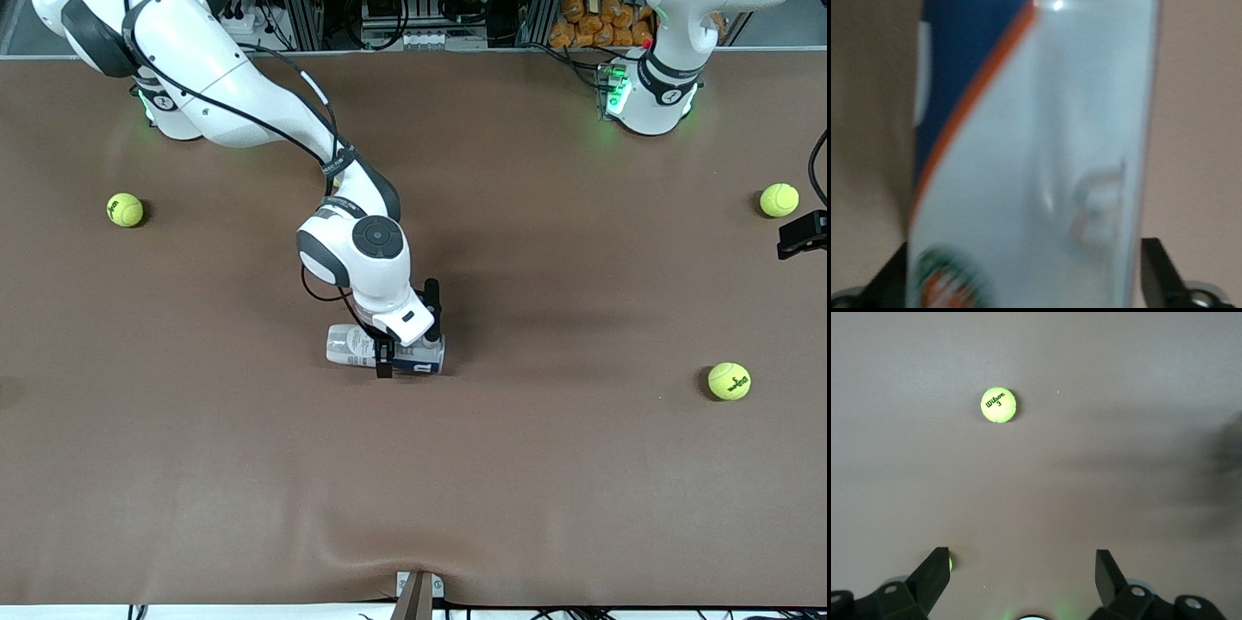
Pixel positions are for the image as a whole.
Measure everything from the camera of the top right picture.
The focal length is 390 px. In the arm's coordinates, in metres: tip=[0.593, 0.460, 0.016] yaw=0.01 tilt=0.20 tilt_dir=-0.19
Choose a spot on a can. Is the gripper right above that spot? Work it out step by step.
Can: pixel (1036, 138)
Spot straight below the gripper: (1033, 249)
Offset right in the picture ≈ -0.004 m
Offset up in the picture ≈ 0.060 m
Picture right, in the arm's axes = (cos(yaw), sin(yaw)) = (cos(0.01), sin(0.01)) = (1.000, 0.010)
Picture up, in the arm's axes = (-sin(yaw), cos(yaw)) = (-0.010, 1.000)
Move = offset right · picture right + offset up · picture up = -0.004 · (1.000, 0.010) + 0.060 · (-0.010, 1.000) = (-0.005, 0.060) m
New position = tip + move = (0.593, 0.460) + (-0.005, 0.060) = (0.588, 0.520) m
Distance to move = √((-0.005)² + 0.060²) = 0.060 m
Lined up (within 0.02 m)? 0.060 ≥ 0.02, so no
